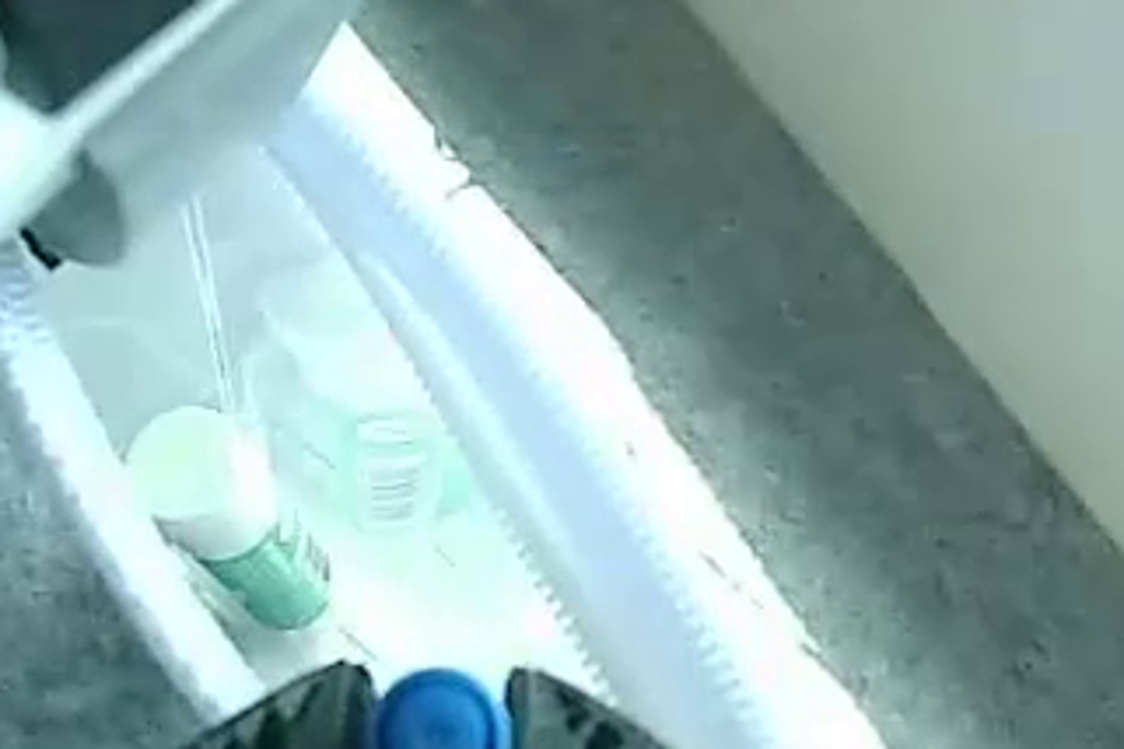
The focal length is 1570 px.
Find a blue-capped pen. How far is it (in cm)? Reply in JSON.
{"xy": [442, 733], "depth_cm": 12.7}
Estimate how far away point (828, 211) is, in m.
0.521
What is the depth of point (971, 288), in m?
0.498
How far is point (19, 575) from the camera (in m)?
0.318
